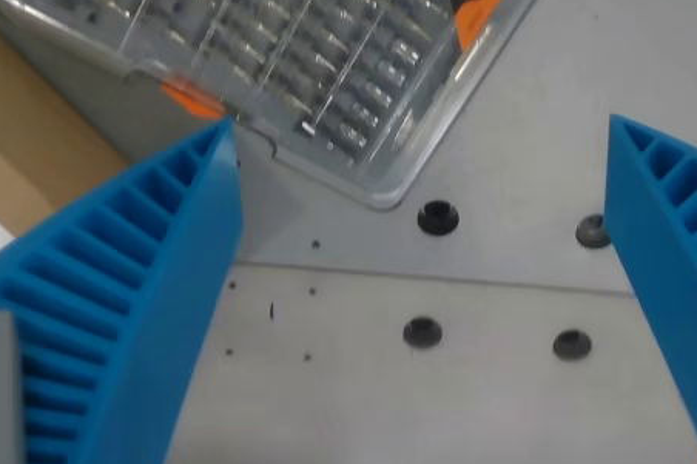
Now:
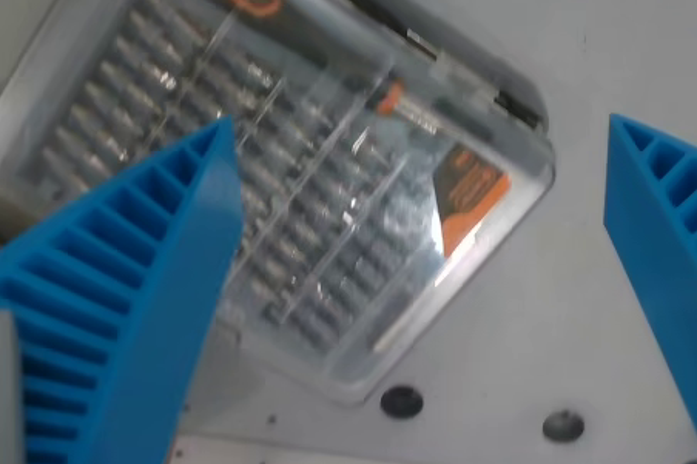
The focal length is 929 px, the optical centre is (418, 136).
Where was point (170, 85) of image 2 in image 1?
out of view
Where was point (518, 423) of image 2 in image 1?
[552, 230]
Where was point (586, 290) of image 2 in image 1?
[605, 86]
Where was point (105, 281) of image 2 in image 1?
on the gripper
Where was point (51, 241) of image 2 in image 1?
on the gripper
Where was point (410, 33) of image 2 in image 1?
out of view
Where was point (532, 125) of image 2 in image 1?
out of view
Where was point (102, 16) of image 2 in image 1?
out of view
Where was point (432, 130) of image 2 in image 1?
out of view
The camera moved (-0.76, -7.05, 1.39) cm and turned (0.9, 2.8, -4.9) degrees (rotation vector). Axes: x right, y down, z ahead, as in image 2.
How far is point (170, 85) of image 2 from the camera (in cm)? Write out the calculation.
Same point in image 1: out of view, so can't triangulate
Depth ≈ 31.5 cm
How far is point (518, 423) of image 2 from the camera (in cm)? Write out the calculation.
Same point in image 1: (552, 230)
Lens distortion: small
Without the rotation = (552, 230) rotated by (-0.9, -2.8, 4.9) degrees = (497, 253)
Shift in y = 253 - 423 = -170 px
Pixels from centre = 253 - 136 = 117 px
Depth = (focal length * move down - pixels from centre * move ahead) / shift = (929 * (-7.05) - 117 * 1.39) / (-170) = (-6549.45 - 162.63) / (-170) = -6712.08 / (-170) = 39.5 cm
